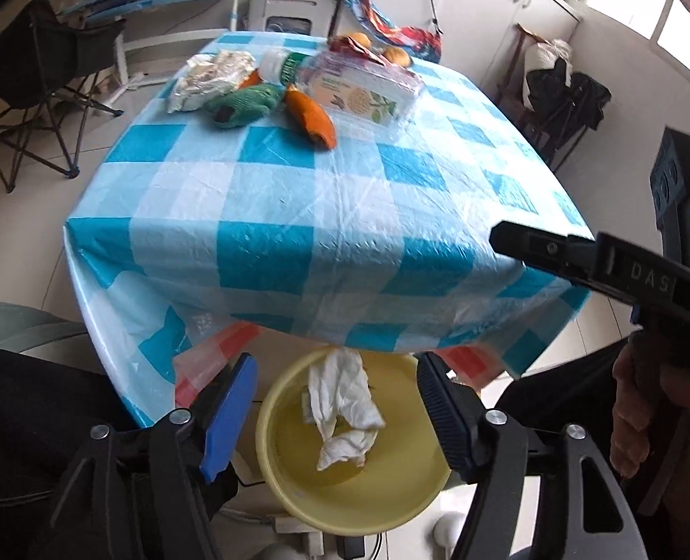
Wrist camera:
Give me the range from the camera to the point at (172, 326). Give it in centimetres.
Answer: 21.8 centimetres
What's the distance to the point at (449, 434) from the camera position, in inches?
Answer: 3.0 inches
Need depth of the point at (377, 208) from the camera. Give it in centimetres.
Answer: 18.7 centimetres
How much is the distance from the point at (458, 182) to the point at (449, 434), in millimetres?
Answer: 212 millimetres
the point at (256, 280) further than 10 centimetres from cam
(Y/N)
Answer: Y
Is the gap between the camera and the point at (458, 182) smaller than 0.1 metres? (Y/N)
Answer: N
